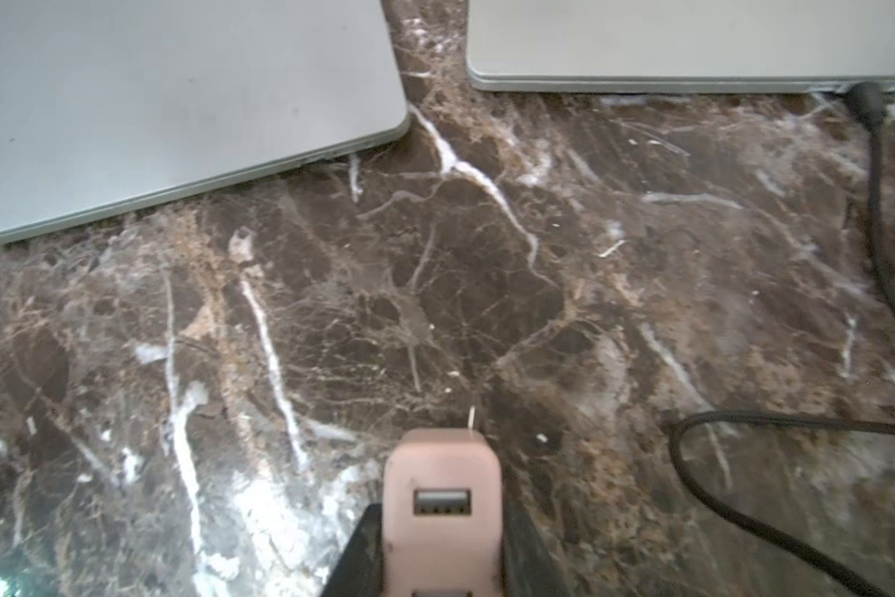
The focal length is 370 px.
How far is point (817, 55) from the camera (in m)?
0.167
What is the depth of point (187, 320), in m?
0.161
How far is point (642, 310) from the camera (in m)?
0.152
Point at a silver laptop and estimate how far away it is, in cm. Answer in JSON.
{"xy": [152, 91], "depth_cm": 18.2}
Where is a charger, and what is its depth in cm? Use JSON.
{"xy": [441, 590], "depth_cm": 7.6}
